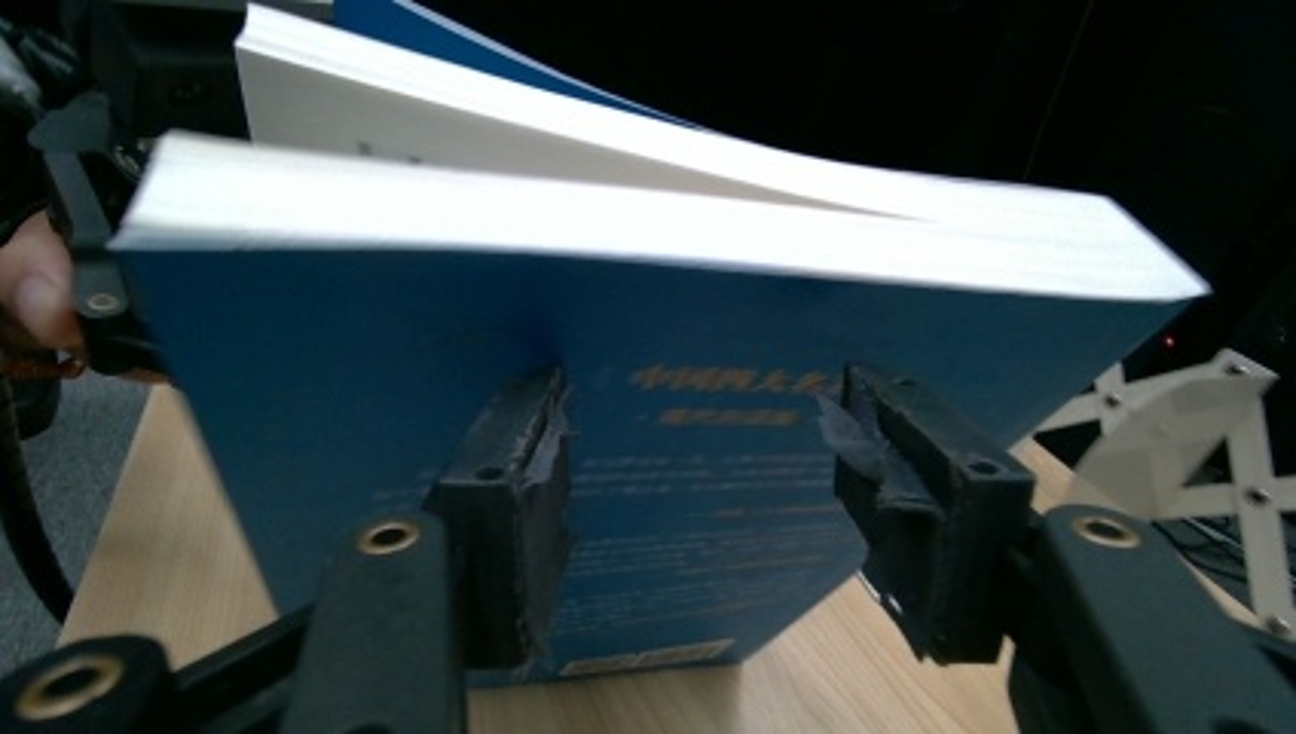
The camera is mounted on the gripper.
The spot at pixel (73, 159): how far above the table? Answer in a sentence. Its height is 18.9 cm.
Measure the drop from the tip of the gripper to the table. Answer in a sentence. The tips are 19.8 cm up.
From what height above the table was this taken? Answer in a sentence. It's 26.6 cm up.
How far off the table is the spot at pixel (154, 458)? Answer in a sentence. It's 0.0 cm up.
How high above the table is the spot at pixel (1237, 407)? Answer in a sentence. It's 13.0 cm up.
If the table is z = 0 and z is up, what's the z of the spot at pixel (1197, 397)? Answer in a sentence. Its height is 13.8 cm.
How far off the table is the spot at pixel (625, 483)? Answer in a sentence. Its height is 15.1 cm.
